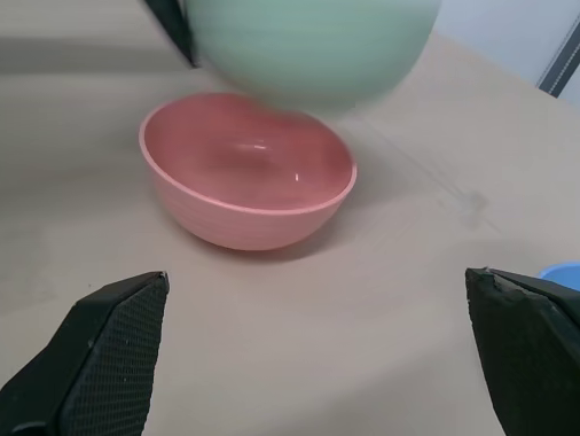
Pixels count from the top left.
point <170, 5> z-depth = 24.7 cm
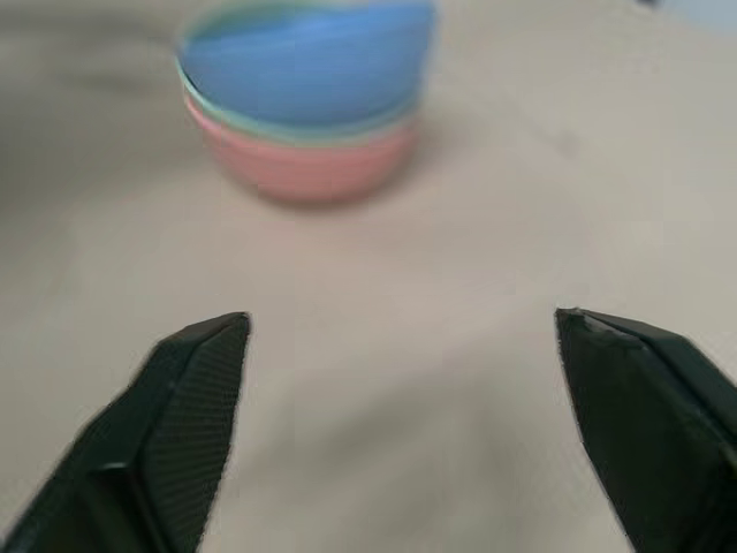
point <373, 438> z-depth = 17.1 cm
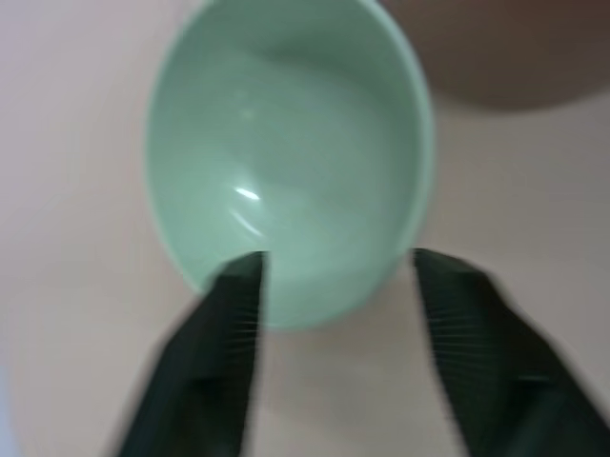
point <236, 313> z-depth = 7.4 cm
